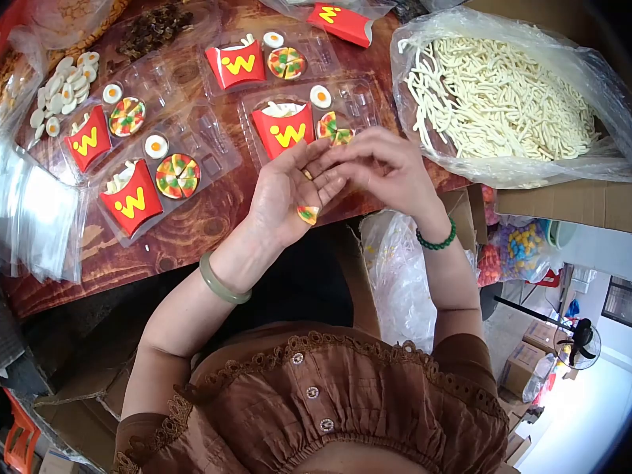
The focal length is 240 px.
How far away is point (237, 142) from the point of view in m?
0.291

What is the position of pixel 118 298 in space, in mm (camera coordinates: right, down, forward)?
(-884, 276, 796)

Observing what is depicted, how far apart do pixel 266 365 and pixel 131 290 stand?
0.973m

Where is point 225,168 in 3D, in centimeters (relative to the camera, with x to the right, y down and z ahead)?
(-11.6, -8.9, 29.0)

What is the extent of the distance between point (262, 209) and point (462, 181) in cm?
43.0

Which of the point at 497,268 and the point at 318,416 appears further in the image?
the point at 497,268

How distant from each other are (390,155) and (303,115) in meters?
0.129

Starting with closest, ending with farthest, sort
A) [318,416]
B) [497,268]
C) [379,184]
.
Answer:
[318,416], [379,184], [497,268]

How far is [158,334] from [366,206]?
34.0 cm

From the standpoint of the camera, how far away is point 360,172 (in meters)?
0.240

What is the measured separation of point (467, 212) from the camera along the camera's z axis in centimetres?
72.1

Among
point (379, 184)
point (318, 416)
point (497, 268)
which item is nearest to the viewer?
point (318, 416)

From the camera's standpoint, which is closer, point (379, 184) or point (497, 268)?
point (379, 184)

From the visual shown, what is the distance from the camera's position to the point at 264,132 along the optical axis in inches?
11.08

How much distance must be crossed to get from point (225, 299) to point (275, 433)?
152 mm

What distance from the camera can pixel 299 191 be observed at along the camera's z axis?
0.907 ft

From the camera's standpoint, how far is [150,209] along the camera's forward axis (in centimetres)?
24.4

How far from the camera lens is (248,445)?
125 millimetres

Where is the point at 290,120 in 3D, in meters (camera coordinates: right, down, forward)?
(-0.030, -0.147, 0.279)

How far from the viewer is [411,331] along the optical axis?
620mm

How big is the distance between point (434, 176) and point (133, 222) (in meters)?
0.491

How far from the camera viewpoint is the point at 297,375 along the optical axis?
193 mm
